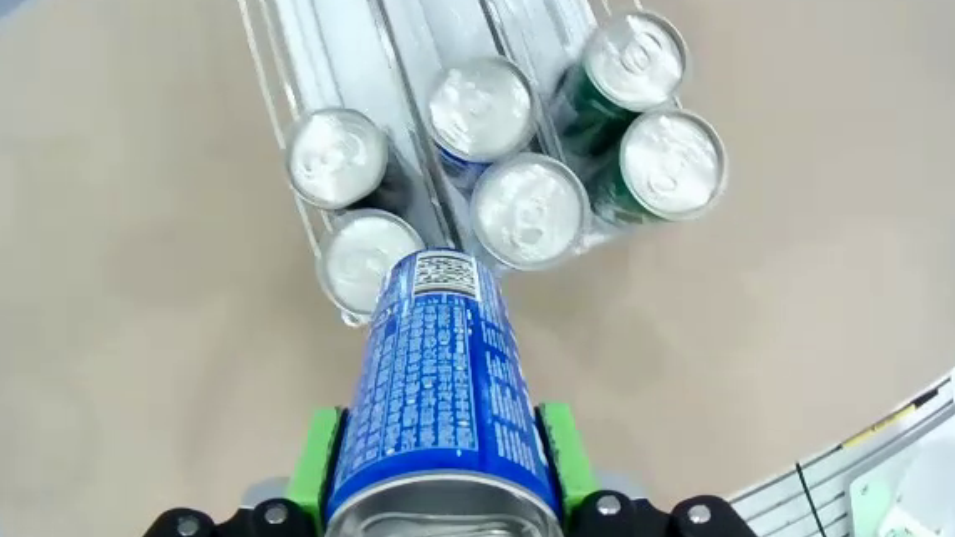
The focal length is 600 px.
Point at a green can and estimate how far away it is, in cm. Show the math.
Pixel: (666, 171)
Endpoints: (653, 113), (661, 220)
Span in the image = sqrt((661 - 653)^2 + (220 - 113)^2) = 107 px
Real span: about 5.0 cm
Depth = focal length * real span / span in the image = 600 * 5.0 / 107 = 28.0 cm
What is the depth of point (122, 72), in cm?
42.6
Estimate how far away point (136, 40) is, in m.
0.426
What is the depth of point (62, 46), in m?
0.431
